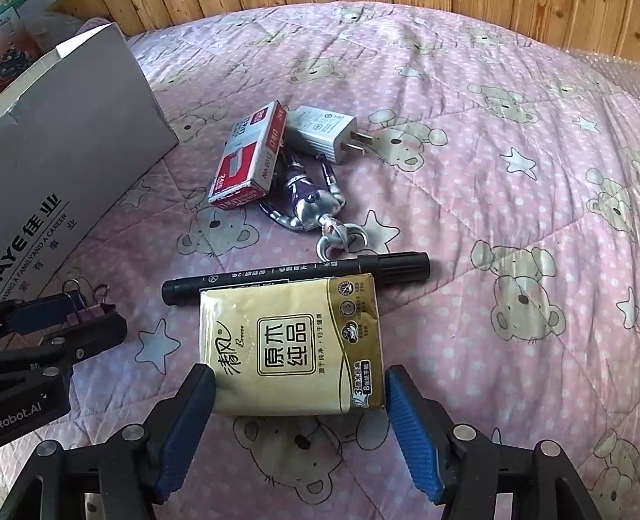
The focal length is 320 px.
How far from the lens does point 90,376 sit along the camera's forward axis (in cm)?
14.0

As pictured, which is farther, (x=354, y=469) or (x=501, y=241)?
(x=501, y=241)

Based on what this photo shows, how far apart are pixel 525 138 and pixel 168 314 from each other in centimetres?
27.3

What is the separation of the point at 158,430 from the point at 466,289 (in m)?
0.141

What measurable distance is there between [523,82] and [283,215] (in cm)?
29.2

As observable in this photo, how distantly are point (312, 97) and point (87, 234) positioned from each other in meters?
0.209

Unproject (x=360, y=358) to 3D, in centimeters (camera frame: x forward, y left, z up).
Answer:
(10.9, -1.5, -3.5)

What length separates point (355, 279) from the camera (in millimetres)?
121

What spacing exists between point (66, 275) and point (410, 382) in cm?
23.5

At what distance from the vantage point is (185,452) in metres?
0.070

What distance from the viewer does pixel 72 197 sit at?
17.1 cm

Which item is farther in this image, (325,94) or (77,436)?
(325,94)

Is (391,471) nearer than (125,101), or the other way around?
(391,471)

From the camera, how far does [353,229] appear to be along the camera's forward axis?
162 millimetres

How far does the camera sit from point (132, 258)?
177 mm

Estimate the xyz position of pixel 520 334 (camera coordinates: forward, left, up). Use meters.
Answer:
(0.129, -0.098, -0.033)

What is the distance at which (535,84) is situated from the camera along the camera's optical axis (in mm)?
238

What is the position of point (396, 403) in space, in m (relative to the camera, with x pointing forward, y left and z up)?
(0.097, -0.026, -0.048)

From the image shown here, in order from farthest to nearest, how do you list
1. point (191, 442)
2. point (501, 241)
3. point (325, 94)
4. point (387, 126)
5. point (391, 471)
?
1. point (325, 94)
2. point (387, 126)
3. point (501, 241)
4. point (391, 471)
5. point (191, 442)

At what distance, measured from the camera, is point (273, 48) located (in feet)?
1.010

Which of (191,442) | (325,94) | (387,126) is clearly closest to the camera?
(191,442)

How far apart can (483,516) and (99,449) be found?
0.306 ft

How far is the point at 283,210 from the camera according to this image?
171 millimetres
